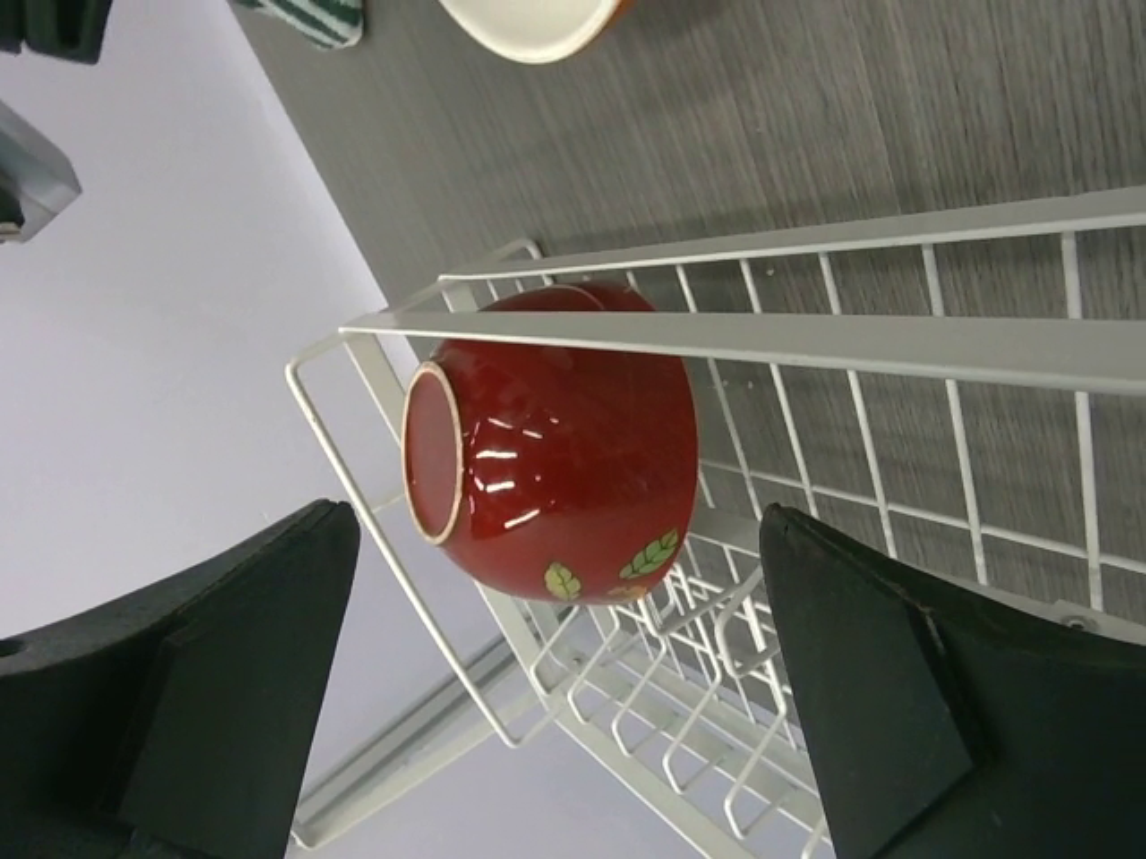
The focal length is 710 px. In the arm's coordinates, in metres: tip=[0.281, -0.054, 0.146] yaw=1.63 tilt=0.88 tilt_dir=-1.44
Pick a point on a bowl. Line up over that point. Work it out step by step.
Bowl: pixel (550, 460)
Spot straight below the gripper: (915, 257)
Gap right in the picture ≈ -0.030 m
Gap up in the picture ≈ -0.031 m
Picture right, in the arm's axes = (cos(yaw), sin(yaw)) = (cos(1.63), sin(1.63)) = (-0.059, 0.998)
Picture up, in the arm's axes = (-sin(yaw), cos(yaw)) = (-0.998, -0.059)
Move = gap right * picture right + gap up * picture up = -0.030 * (-0.059, 0.998) + (-0.031) * (-0.998, -0.059) = (0.033, -0.028) m
New position = tip + move = (0.281, -0.054) + (0.033, -0.028) = (0.314, -0.082) m
Distance to move = sqrt(0.033^2 + (-0.028)^2) = 0.043 m
Lined up before moving (within 0.02 m)? 0.043 >= 0.02, so no
